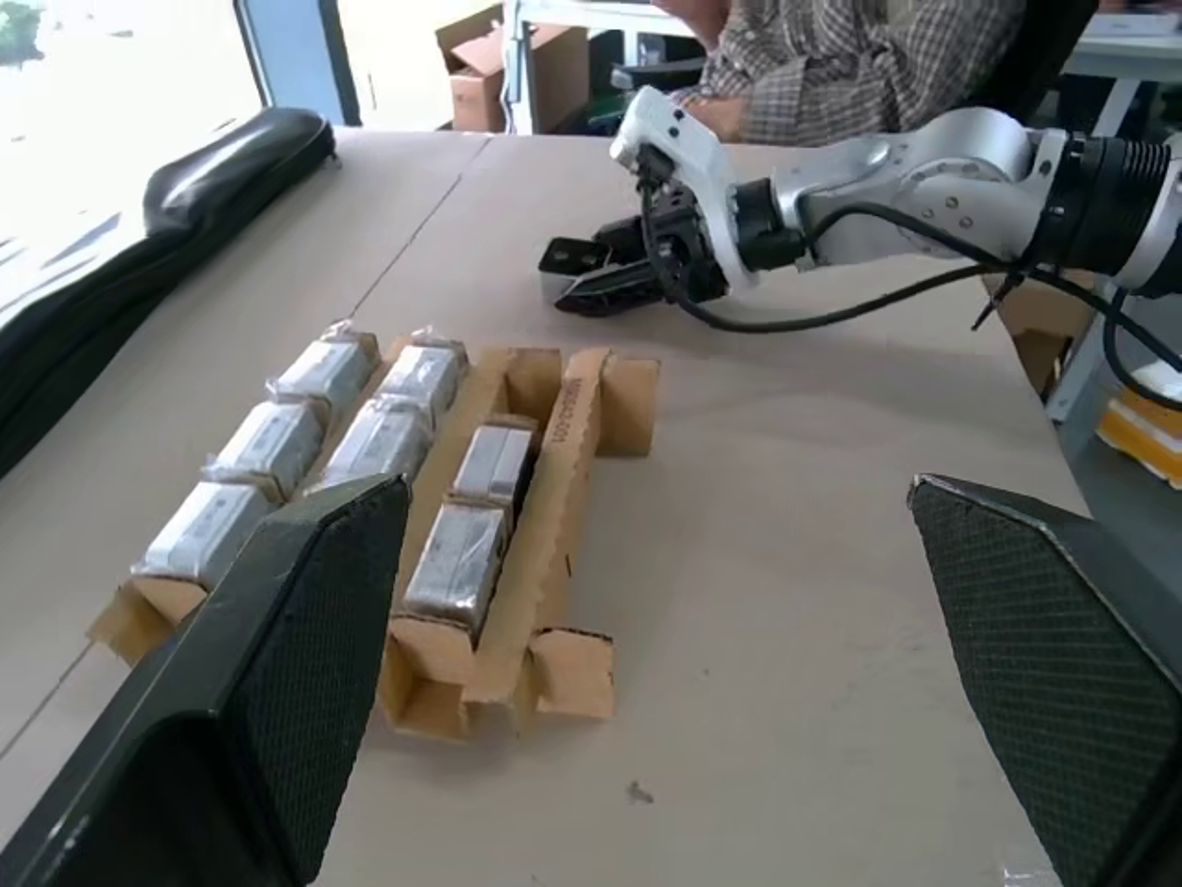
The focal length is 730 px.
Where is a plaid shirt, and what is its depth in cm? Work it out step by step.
Position in the image: (826, 69)
Edge pixels: (704, 72), (989, 72)
Span in pixels = 989 - 704 = 285 px
Actual span: about 33.6 cm
Depth = focal length * actual span / span in pixels = 730 * 33.6 / 285 = 86.1 cm
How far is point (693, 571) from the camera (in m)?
0.29
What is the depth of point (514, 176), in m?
0.60
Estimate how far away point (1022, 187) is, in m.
0.31
